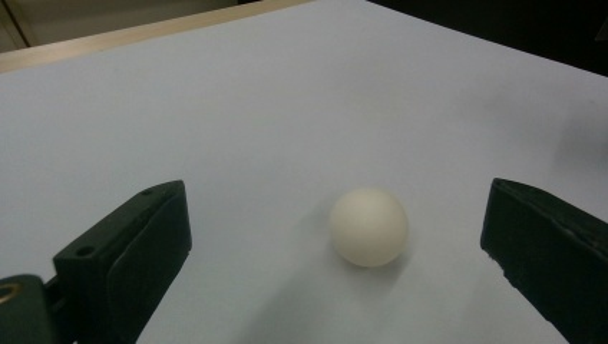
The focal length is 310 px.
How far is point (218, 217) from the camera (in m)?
0.18
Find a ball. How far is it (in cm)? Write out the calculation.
Pixel: (369, 227)
Endpoints: (368, 188), (368, 267)
Span in pixels = 267 - 188 = 79 px
True span ≈ 3.7 cm
Distance from the camera = focal length × true span / span in pixels = 310 × 3.7 / 79 = 14.5 cm
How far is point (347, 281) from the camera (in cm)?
15.5
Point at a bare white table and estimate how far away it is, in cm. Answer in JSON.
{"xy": [287, 108], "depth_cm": 26.2}
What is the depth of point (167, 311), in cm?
13.7
